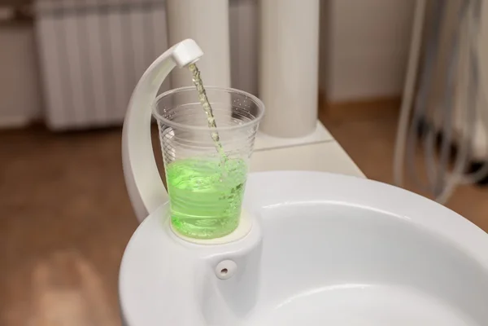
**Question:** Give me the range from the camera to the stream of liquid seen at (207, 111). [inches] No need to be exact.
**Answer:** 26 in

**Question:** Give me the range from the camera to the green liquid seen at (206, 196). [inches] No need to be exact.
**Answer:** 25 in

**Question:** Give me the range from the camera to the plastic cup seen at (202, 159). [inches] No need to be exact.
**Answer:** 26 in

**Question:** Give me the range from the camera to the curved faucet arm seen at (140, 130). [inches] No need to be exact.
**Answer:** 27 in

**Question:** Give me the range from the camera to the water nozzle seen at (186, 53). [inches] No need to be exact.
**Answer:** 25 in

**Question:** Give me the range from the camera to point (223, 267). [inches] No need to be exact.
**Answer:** 25 in

